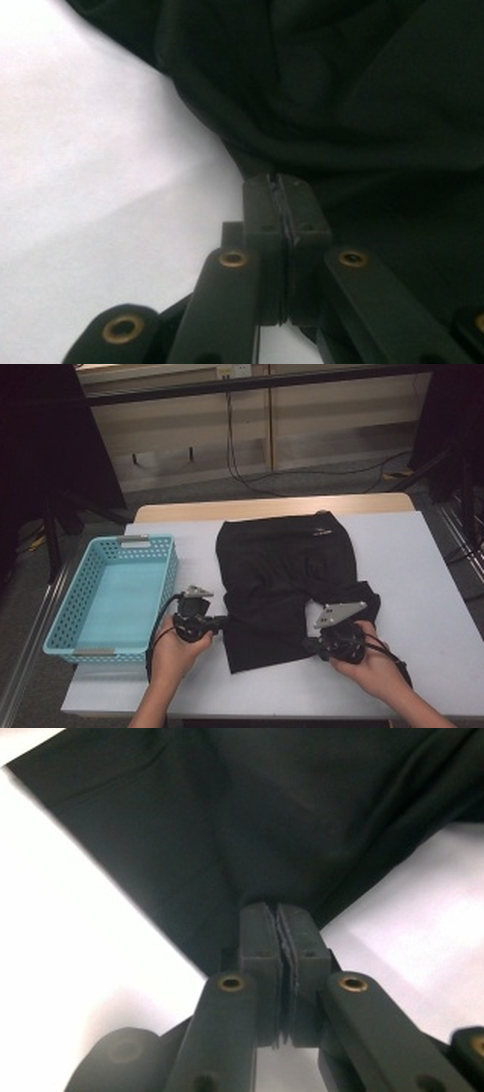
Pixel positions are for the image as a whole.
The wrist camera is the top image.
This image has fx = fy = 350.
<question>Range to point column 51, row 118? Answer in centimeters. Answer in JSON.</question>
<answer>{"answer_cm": 12.6}</answer>
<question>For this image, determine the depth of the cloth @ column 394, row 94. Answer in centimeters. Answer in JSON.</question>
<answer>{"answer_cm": 16.4}</answer>
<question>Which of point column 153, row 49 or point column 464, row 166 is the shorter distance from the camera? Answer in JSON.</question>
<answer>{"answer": "point column 153, row 49"}</answer>
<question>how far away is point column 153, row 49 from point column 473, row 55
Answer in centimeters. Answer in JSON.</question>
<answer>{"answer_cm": 16.4}</answer>
